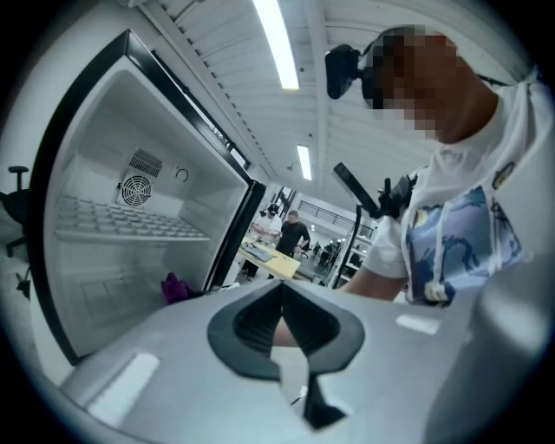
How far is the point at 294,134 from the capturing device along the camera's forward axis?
2.161m

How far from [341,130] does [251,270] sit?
2702 mm

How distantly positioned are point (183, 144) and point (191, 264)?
1.102 ft

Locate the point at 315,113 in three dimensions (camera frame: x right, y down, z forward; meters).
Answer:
(0.522, -1.457, 1.501)

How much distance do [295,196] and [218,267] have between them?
4092 mm

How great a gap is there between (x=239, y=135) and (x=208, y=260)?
2.966 m

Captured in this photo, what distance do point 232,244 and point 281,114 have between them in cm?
226.6

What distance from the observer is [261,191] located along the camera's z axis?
0.367m

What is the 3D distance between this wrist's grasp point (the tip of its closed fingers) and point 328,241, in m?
4.371

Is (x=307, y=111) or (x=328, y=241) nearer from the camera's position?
(x=307, y=111)

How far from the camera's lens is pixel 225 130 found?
2.447m

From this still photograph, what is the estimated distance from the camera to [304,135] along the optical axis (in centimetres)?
206.5

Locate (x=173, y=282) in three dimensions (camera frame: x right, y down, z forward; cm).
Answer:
(-26.0, 16.1, 25.5)

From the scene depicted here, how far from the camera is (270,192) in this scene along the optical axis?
4357 millimetres

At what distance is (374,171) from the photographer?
2.001 meters

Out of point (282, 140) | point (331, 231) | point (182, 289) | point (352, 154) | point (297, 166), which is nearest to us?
point (182, 289)

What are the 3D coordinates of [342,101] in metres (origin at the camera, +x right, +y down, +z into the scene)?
(0.756, -1.362, 1.143)

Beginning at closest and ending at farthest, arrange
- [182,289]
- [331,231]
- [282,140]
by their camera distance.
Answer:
[182,289], [282,140], [331,231]

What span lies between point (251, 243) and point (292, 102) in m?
2.014

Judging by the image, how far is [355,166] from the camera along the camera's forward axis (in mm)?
2162

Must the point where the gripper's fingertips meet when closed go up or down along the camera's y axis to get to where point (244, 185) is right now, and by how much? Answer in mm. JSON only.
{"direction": "up", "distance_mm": 140}

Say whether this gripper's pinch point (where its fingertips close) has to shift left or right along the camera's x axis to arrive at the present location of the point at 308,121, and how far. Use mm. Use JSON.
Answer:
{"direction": "right", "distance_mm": 460}

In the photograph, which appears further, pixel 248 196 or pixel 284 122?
pixel 284 122

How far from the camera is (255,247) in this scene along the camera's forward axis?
1.512m

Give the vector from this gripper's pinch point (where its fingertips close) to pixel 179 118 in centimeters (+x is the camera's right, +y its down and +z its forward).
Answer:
(-12.8, -17.6, 0.5)

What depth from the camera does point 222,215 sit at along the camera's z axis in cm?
34.2

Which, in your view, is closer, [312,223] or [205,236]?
[205,236]
